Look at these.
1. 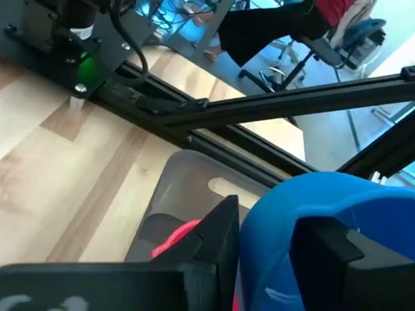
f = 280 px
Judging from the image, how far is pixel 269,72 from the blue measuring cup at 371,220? I'd say 2.510m.
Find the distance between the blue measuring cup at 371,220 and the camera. Roughly 0.101m.
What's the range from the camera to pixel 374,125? About 3.226m from the camera.
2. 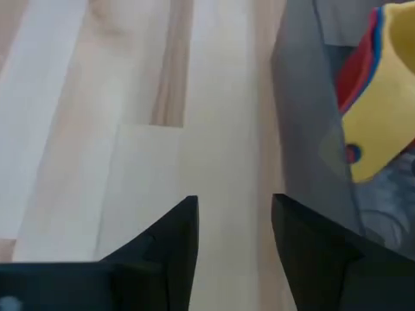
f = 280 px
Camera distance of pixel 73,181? The camera is 0.172m from pixel 73,181.
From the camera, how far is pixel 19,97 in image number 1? Looks like 0.274m.
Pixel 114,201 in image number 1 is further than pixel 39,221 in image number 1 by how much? Pixel 114,201 in image number 1 is 0.036m farther back.
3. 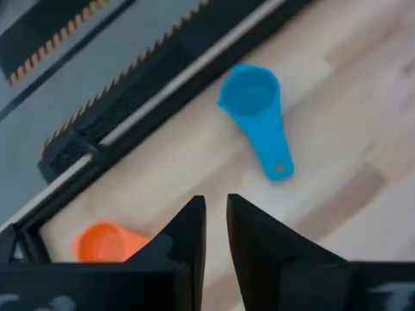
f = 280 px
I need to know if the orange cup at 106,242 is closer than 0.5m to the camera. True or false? True.
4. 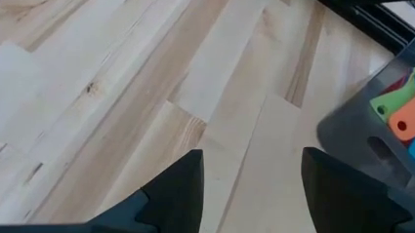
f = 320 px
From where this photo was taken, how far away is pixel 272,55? About 0.371m from the camera.
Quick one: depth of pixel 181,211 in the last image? The camera is 0.073m from pixel 181,211 in the last image.
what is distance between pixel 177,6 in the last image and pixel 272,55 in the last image approx 0.123m
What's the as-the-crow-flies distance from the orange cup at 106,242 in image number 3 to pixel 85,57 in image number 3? Close to 1.666m.
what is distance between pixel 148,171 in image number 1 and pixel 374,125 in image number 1 Approximately 3.633m.
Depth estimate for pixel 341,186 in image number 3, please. 0.299m, roughly.
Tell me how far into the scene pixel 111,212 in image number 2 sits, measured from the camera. Approximately 0.167m.
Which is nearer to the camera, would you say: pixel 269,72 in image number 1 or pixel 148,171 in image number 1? Closer: pixel 148,171 in image number 1
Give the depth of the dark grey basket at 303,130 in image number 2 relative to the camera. Depth: 0.166m.
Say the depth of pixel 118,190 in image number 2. 0.172m or so.
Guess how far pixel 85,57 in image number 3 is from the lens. I'd estimate 1.682m.
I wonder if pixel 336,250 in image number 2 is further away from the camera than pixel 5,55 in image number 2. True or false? False.
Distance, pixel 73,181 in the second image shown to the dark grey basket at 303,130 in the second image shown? I get 0.144m.
